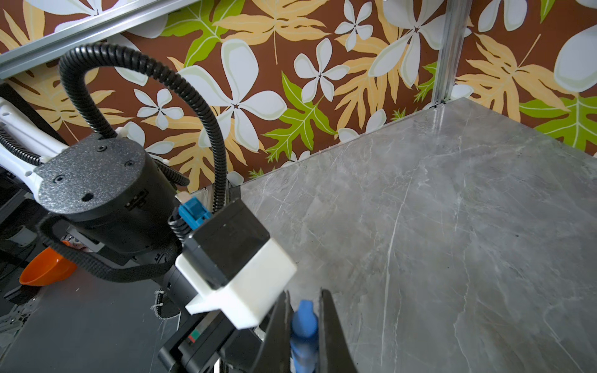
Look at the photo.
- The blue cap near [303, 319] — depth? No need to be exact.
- about 8 centimeters
